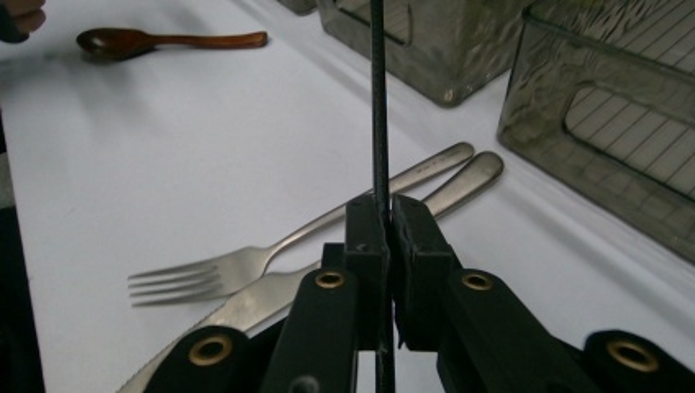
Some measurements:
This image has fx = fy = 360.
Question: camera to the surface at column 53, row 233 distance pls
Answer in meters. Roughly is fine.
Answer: 0.22 m.

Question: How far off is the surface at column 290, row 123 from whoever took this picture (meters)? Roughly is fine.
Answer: 0.25 m.

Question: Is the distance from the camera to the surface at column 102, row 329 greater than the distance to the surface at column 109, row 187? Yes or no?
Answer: No.

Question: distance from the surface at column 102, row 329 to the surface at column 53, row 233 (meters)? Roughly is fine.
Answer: 0.09 m.

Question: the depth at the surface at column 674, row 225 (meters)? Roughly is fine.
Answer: 0.15 m.

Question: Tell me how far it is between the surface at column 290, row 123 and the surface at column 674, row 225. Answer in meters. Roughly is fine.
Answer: 0.21 m.

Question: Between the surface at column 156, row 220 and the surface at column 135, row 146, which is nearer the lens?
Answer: The surface at column 156, row 220.

